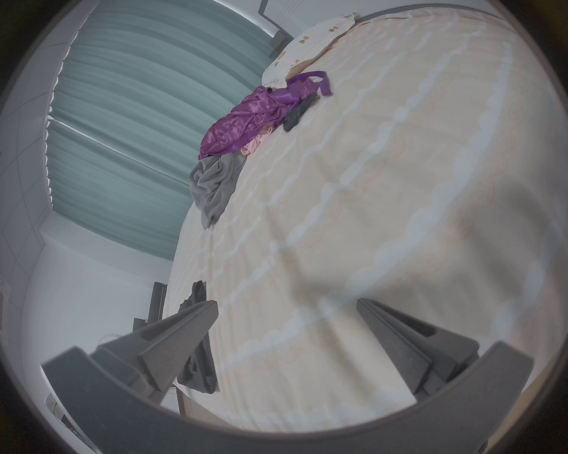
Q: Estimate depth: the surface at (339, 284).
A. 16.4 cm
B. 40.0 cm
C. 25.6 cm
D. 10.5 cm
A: D.
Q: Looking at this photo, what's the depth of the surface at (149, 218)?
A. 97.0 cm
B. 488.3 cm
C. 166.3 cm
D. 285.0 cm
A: C.
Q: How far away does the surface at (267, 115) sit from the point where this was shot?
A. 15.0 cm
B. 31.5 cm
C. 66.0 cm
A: B.
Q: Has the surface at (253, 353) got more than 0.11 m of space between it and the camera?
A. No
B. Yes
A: B.
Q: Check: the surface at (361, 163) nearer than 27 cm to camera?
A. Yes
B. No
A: A.
